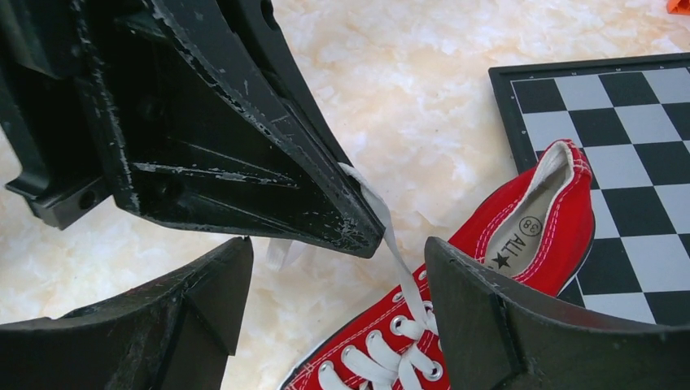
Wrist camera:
What's the camera depth reading for the surface at (257, 106)? Give it in centimetres.
9.0

I'd like to know the distance between the surface at (326, 95) and the shoe at (529, 236). Give it in centimetres.
21.4

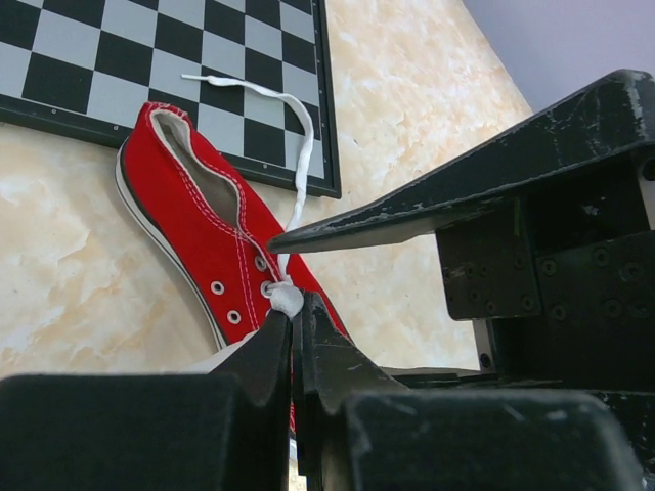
What's the camera depth reading for the white flat shoelace at (301, 153)? Give it in centimetres.
35.2

I'd like to know the distance between the white flat shoelace at (301, 153) and the surface at (334, 27). Give it in centimetres.
20.6

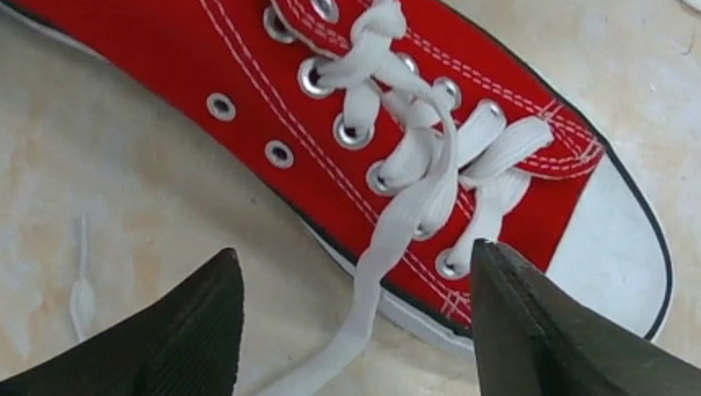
What's the camera depth reading for the surface at (401, 284)? Give it in centimetres.
19.9

I'd like to know the distance between the surface at (220, 382) and the surface at (188, 12). Give it in centimetres.
8.5

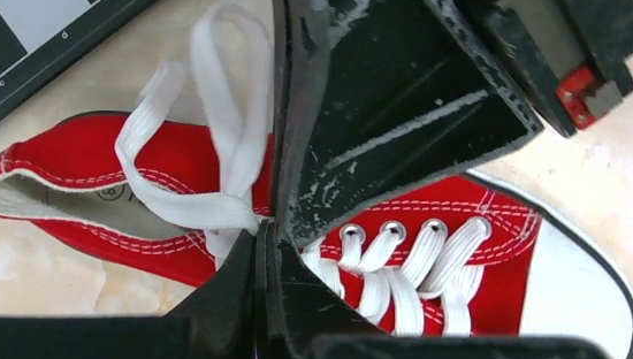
What's the camera depth reading for the surface at (517, 96)? Give it in centimetres.
11.7

I'd like to know the distance between the surface at (45, 97) and the surface at (557, 159). Give it in centimetres.
24.4

